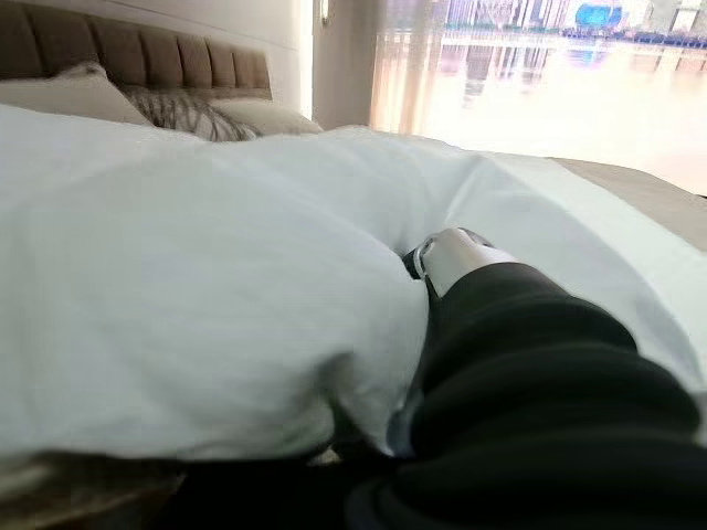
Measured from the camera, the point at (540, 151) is 2.86m away.
